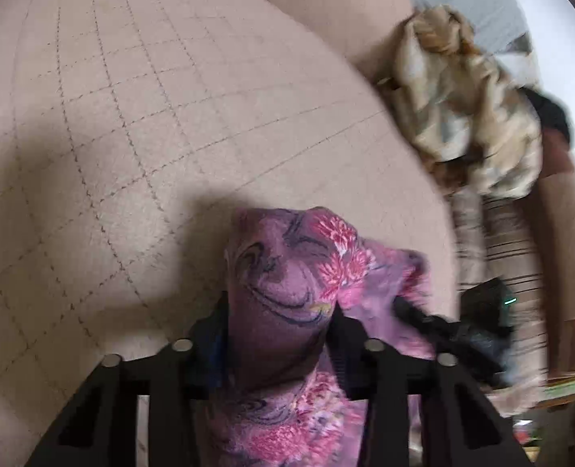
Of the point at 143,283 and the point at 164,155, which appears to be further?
the point at 164,155

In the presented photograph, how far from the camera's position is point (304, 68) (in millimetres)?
248

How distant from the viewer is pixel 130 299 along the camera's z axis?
10.1 cm

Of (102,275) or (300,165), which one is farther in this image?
(300,165)

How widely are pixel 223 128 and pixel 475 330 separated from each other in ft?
0.872

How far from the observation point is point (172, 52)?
136 millimetres

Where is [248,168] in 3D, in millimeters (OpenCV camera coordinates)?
(-27, -45, 167)

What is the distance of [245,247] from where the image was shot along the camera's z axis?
96 millimetres

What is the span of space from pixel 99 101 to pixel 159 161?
0.193 ft

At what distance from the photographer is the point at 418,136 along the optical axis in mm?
382

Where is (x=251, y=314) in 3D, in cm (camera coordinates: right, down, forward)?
(-1.3, 3.0, 8.6)

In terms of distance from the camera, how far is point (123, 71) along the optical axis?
0.110 m

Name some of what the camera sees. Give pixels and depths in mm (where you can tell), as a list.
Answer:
- striped cloth (501, 243)
- beige checked bed cover (118, 122): 109 mm

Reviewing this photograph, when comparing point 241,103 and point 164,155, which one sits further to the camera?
point 241,103

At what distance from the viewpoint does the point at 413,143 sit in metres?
0.412

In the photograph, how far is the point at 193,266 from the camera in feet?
0.418

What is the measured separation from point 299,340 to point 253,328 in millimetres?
18

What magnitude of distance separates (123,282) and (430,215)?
1.593ft
